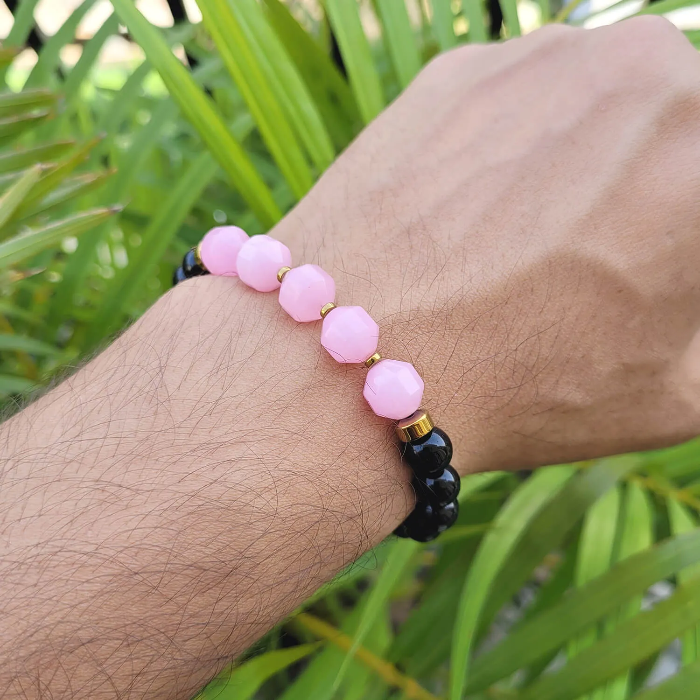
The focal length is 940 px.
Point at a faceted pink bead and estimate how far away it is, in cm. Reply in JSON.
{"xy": [306, 292], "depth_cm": 16.2}
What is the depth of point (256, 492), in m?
0.154
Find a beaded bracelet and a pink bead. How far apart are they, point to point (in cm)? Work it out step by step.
Beaded bracelet: at (344, 346), depth: about 15.9 cm
Pink bead: at (349, 334), depth: about 15.9 cm
Difference across the image: about 0.2 cm
Depth difference = 15.9 - 15.9 = 0.0 cm
Total distance = sqrt(difference across the image^2 + depth difference^2) = sqrt(0.2^2 + 0.0^2) = 0.2 cm
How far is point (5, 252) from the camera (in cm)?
16.4
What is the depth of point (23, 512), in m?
0.150
